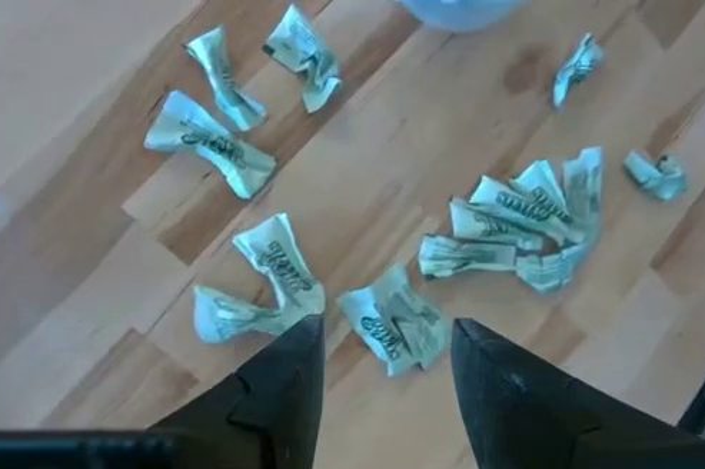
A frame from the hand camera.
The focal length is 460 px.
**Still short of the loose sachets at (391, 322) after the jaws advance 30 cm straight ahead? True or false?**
false

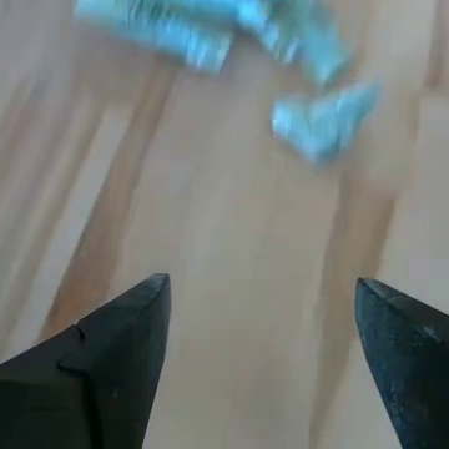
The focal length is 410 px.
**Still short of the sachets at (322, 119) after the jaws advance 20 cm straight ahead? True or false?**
false

